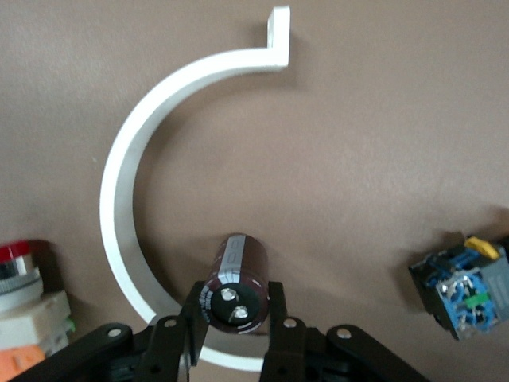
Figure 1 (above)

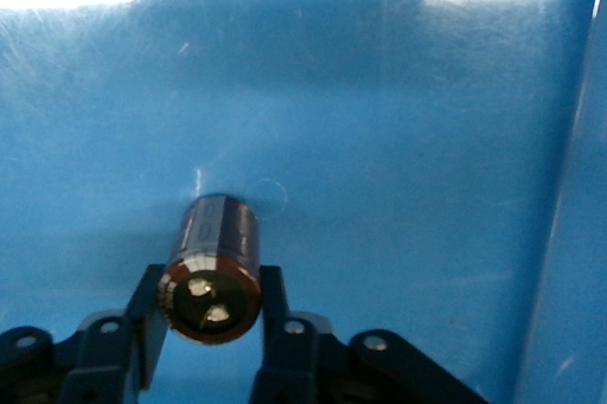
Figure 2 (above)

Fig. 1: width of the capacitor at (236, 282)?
Just about 0.026 metres.
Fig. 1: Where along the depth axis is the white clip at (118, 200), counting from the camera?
The depth is 0.149 metres.
